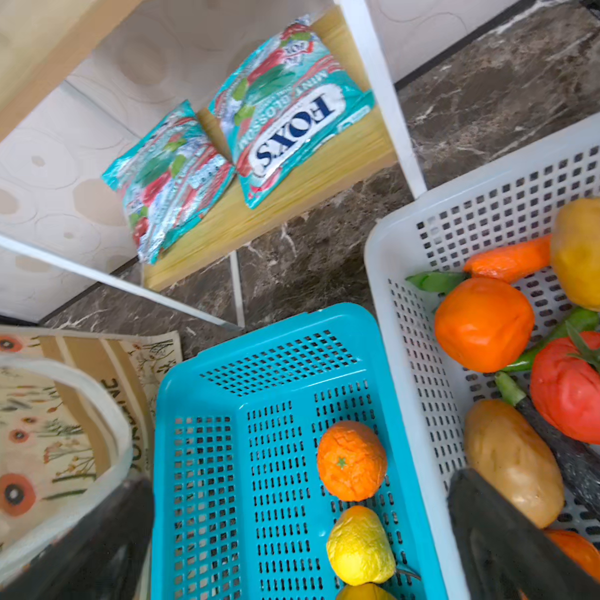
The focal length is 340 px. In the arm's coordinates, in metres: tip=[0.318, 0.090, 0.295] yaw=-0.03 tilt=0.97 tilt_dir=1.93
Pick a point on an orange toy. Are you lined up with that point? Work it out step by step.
Orange toy: at (351, 457)
Going straight down, the gripper lands at: (421, 463)
Error right in the picture: about -0.071 m
Error up in the picture: about 0.003 m
Picture right, in the arm's axes = (cos(yaw), sin(yaw)) = (cos(-0.03), sin(-0.03)) = (1.000, -0.030)
Picture up, in the arm's axes = (-sin(yaw), cos(yaw)) = (0.030, 1.000)
Move = error right * picture right + error up * picture up = -0.071 * (1.000, -0.030) + 0.003 * (0.030, 1.000) = (-0.071, 0.005) m
Goal = tip + move = (0.318, 0.090) + (-0.071, 0.005) = (0.247, 0.095) m
Distance to move = sqrt((-0.071)^2 + 0.005^2) = 0.071 m
Lined up (within 0.02 m)? 0.071 >= 0.02, so no
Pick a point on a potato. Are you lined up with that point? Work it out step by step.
Potato: at (508, 453)
Going straight down, the gripper lands at: (421, 463)
Error right in the picture: about 0.055 m
Error up in the picture: about 0.006 m
Picture right, in the arm's axes = (cos(yaw), sin(yaw)) = (cos(-0.03), sin(-0.03)) = (1.000, -0.030)
Picture up, in the arm's axes = (-sin(yaw), cos(yaw)) = (0.030, 1.000)
Move = error right * picture right + error up * picture up = 0.055 * (1.000, -0.030) + 0.006 * (0.030, 1.000) = (0.055, 0.004) m
Goal = tip + move = (0.318, 0.090) + (0.055, 0.004) = (0.373, 0.094) m
Distance to move = sqrt(0.055^2 + 0.004^2) = 0.055 m
Lined up (within 0.02 m)? 0.055 >= 0.02, so no
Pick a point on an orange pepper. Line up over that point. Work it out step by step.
Orange pepper: at (485, 313)
Going straight down, the gripper lands at: (421, 463)
Error right in the picture: about 0.059 m
Error up in the picture: about 0.103 m
Picture right, in the arm's axes = (cos(yaw), sin(yaw)) = (cos(-0.03), sin(-0.03)) = (1.000, -0.030)
Picture up, in the arm's axes = (-sin(yaw), cos(yaw)) = (0.030, 1.000)
Move = error right * picture right + error up * picture up = 0.059 * (1.000, -0.030) + 0.103 * (0.030, 1.000) = (0.062, 0.101) m
Goal = tip + move = (0.318, 0.090) + (0.062, 0.101) = (0.380, 0.191) m
Distance to move = sqrt(0.062^2 + 0.101^2) = 0.119 m
Lined up before moving (within 0.02 m)? 0.119 >= 0.02, so no
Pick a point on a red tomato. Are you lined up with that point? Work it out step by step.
Red tomato: at (598, 415)
Going straight down, the gripper lands at: (421, 463)
Error right in the picture: about 0.112 m
Error up in the picture: about 0.027 m
Picture right, in the arm's axes = (cos(yaw), sin(yaw)) = (cos(-0.03), sin(-0.03)) = (1.000, -0.030)
Picture up, in the arm's axes = (-sin(yaw), cos(yaw)) = (0.030, 1.000)
Move = error right * picture right + error up * picture up = 0.112 * (1.000, -0.030) + 0.027 * (0.030, 1.000) = (0.113, 0.024) m
Goal = tip + move = (0.318, 0.090) + (0.113, 0.024) = (0.431, 0.114) m
Distance to move = sqrt(0.113^2 + 0.024^2) = 0.116 m
Lined up (within 0.02 m)? 0.116 >= 0.02, so no
